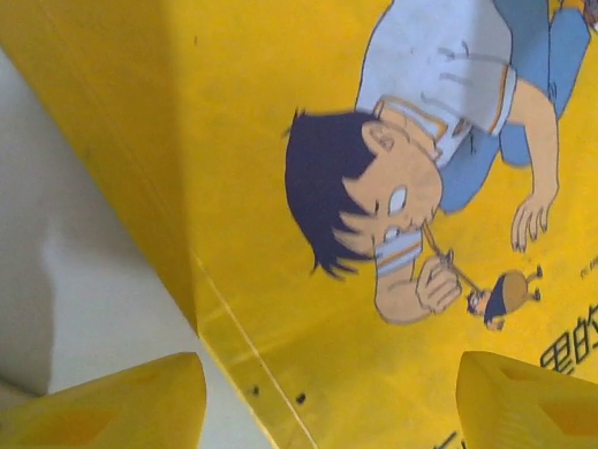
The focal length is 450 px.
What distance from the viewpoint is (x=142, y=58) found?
0.079 m

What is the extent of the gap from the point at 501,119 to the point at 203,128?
7.0 centimetres

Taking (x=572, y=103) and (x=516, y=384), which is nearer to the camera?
(x=516, y=384)

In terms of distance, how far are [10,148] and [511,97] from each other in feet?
0.348

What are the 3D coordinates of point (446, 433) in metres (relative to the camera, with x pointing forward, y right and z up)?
(0.123, 0.040, -0.057)

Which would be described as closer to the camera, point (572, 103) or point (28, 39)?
point (28, 39)

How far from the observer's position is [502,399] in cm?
7.1

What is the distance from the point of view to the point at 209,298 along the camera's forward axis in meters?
0.093

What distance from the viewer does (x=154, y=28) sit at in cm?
7.8

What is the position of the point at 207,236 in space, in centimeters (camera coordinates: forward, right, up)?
(9.0, -1.8, -0.2)

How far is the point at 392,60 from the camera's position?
9.3 centimetres

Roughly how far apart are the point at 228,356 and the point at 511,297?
76mm

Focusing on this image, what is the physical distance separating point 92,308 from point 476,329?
0.093 meters

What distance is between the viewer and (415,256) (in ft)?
0.350

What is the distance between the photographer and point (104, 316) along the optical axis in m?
0.097

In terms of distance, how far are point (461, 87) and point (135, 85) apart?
0.225 ft

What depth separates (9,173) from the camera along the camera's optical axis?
8.5 cm

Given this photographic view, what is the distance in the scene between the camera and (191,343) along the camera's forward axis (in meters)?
0.105

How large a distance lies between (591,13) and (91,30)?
112mm

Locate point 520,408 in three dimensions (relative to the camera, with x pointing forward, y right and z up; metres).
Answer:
(0.067, 0.033, -0.027)
